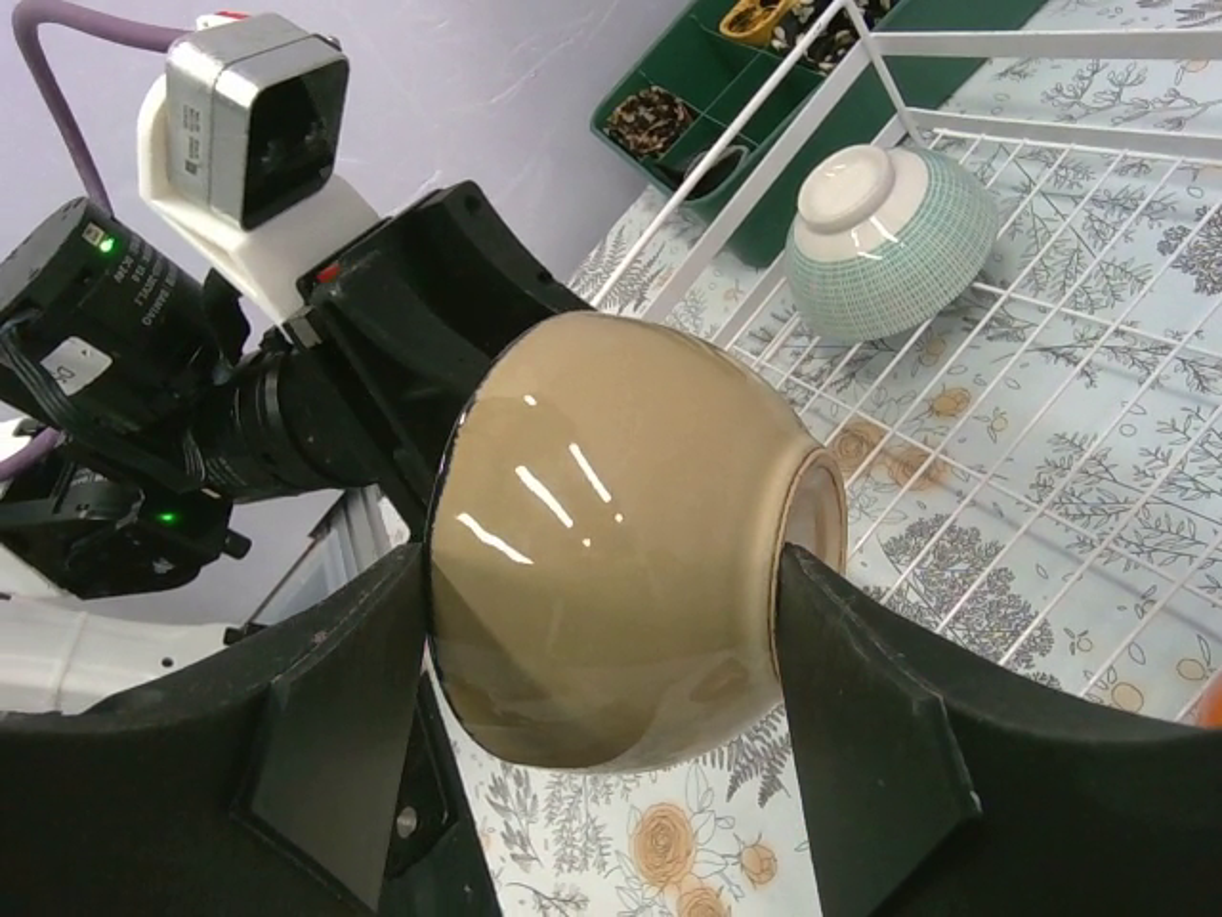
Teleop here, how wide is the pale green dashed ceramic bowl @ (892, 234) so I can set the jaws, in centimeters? About 9.8 centimeters.
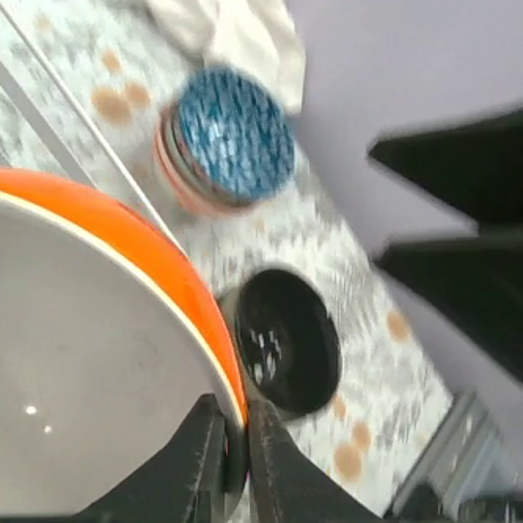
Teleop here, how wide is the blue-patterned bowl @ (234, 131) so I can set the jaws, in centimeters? About 11.5 centimeters.
